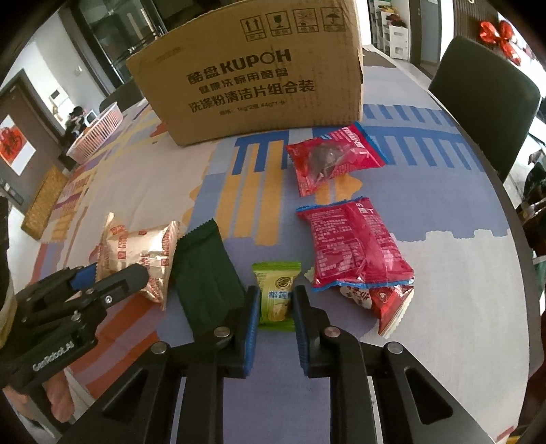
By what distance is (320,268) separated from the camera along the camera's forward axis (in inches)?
3.97

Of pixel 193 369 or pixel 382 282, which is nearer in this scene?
pixel 193 369

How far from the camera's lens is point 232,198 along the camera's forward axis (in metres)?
0.181

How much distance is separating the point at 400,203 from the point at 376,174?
0.111 feet

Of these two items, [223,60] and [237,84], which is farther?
[237,84]

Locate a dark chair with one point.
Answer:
(485, 99)

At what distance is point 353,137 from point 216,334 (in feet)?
0.522

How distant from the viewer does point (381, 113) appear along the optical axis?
0.644 ft

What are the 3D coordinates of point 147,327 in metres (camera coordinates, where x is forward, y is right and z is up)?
(0.140, -0.107, -0.077)

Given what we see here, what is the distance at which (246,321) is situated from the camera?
0.268ft

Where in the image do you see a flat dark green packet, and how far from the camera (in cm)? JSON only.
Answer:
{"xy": [205, 273], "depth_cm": 14.4}

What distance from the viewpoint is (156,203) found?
0.207 metres

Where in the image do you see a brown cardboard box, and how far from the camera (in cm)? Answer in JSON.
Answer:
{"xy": [253, 79], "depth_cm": 15.4}

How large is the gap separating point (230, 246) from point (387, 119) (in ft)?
0.711

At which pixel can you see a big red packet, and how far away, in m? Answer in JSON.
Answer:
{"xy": [355, 246], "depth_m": 0.103}

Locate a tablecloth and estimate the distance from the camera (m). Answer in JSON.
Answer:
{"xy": [259, 205], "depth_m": 0.169}

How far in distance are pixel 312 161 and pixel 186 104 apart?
0.155 metres

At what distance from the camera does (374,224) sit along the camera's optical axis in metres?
0.114

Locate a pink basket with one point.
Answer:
(97, 132)

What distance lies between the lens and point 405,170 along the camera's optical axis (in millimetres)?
153

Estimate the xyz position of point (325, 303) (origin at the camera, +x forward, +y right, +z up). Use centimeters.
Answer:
(12.2, 3.0, -4.2)

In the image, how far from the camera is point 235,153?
21.1cm

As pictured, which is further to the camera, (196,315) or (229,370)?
(196,315)
